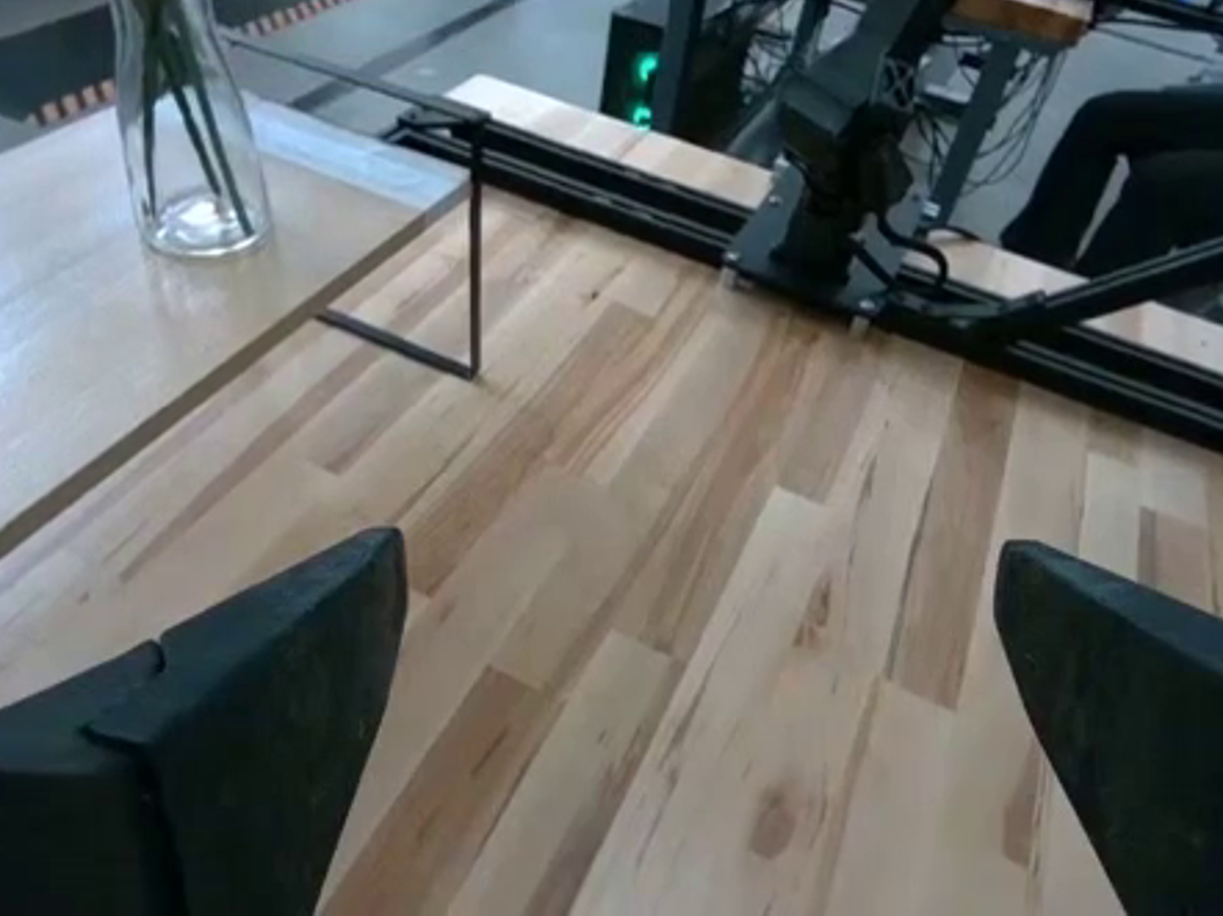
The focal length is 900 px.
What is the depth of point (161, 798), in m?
0.059
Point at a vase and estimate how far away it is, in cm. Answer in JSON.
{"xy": [197, 192], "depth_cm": 39.7}
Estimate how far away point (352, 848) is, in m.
0.373
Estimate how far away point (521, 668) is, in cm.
44.6
